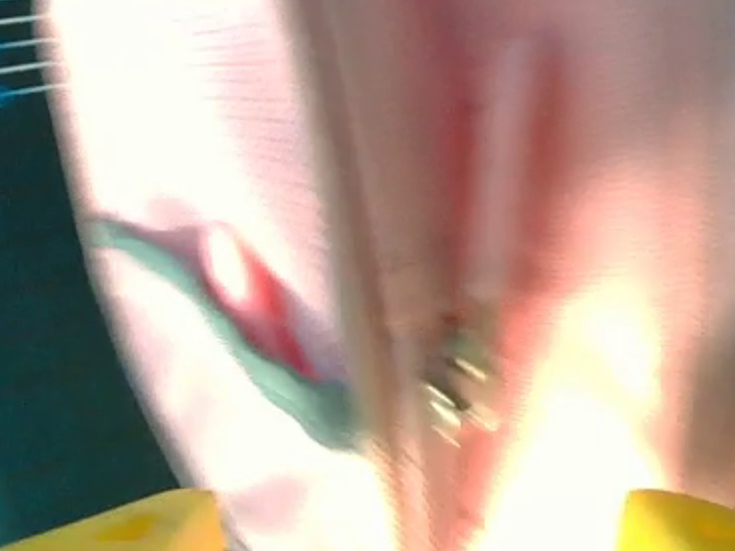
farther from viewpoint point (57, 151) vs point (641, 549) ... Point (57, 151).
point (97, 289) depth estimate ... 26.3in.
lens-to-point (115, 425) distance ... 26.9in.
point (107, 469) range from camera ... 26.9in.
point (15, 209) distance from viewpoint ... 24.9in.
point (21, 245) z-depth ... 25.1in.
